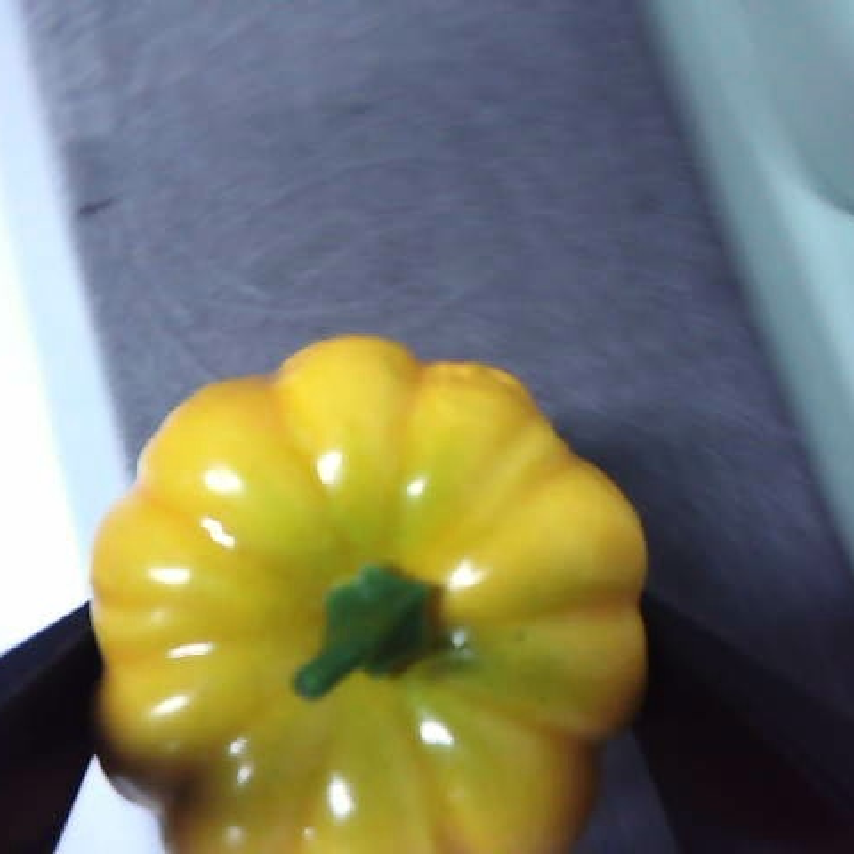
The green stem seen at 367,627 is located 3.8 cm from the end effector's fingertips.
